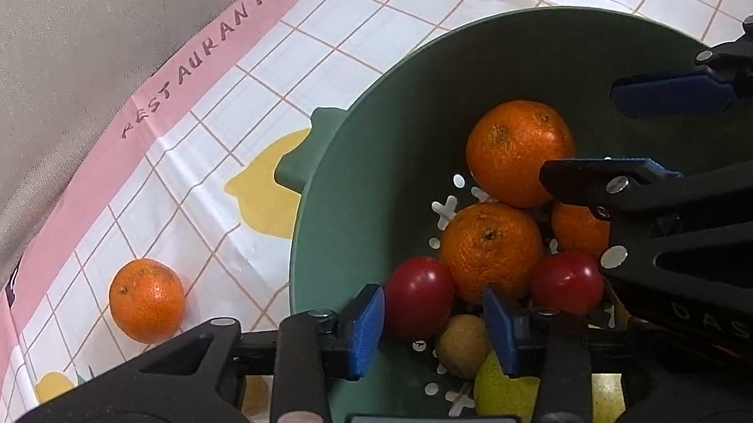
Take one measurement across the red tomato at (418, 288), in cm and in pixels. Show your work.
Physical span ≈ 3.4 cm
Edge pixels: (418, 256), (420, 339)
Span in pixels = √((420 − 418)² + (339 − 256)²) = 83 px
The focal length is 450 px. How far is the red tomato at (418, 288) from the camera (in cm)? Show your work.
Depth = focal length × physical span ÷ span in pixels = 450 × 3.4 ÷ 83 = 18.4 cm
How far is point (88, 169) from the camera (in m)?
0.29
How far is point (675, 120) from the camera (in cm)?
17.8
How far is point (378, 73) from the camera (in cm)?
26.4
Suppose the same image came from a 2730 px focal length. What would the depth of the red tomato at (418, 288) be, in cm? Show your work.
Depth = focal length × physical span ÷ span in pixels = 2730 × 3.4 ÷ 83 = 111.8 cm
